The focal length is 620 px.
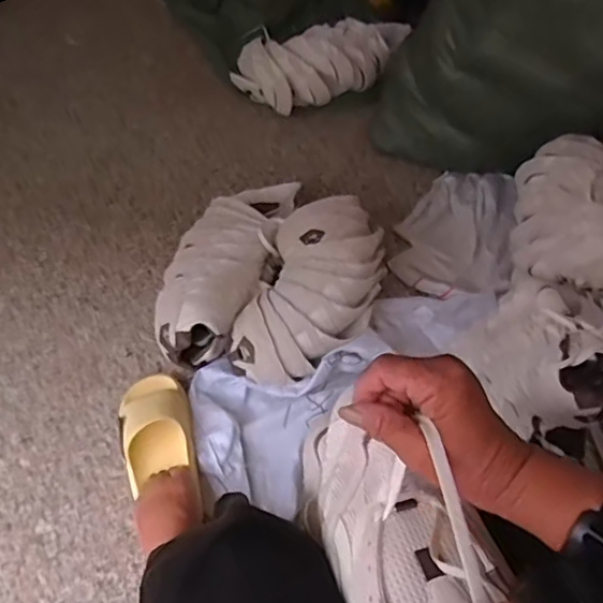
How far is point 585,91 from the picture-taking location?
3.146ft

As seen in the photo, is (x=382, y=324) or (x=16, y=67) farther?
(x=16, y=67)

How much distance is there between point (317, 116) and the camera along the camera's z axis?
1.430 m

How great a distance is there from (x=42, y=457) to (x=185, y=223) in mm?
514

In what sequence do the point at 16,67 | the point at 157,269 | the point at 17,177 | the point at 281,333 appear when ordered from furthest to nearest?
the point at 16,67, the point at 17,177, the point at 157,269, the point at 281,333

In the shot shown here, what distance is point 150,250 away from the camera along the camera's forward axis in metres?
1.175

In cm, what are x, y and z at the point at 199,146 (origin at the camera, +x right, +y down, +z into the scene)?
(-22.7, -34.4, 136.9)

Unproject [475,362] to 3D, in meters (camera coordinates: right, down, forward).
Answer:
(0.264, 0.092, 0.933)

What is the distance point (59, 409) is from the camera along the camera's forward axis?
0.949 meters

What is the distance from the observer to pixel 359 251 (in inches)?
38.75

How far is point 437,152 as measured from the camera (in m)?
1.313

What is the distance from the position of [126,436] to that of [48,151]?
75.2 centimetres

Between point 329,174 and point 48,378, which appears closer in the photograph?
point 48,378

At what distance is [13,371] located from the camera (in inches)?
38.98

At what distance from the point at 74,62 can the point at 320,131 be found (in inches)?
26.86

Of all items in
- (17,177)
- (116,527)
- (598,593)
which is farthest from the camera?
(17,177)

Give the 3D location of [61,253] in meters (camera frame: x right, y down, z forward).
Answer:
(-0.448, -0.089, 1.152)

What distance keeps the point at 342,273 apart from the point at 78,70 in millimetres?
1011

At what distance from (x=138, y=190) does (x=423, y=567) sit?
1065 millimetres

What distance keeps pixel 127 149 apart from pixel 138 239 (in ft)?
0.913

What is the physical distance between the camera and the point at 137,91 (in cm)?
147.3

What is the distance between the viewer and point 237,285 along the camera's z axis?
38.87 inches

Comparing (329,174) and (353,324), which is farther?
(329,174)
